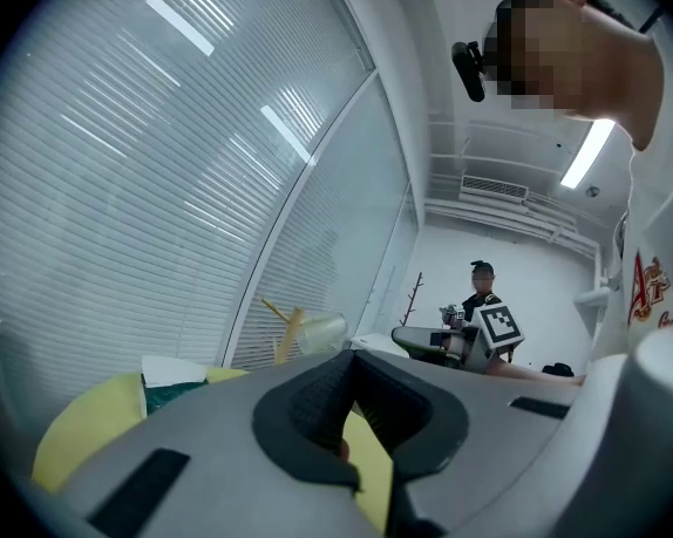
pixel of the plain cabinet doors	Not in the image.
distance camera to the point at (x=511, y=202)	5.1 ft.
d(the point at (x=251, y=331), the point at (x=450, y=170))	10.0 ft.
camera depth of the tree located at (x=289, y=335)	1.1 ft.
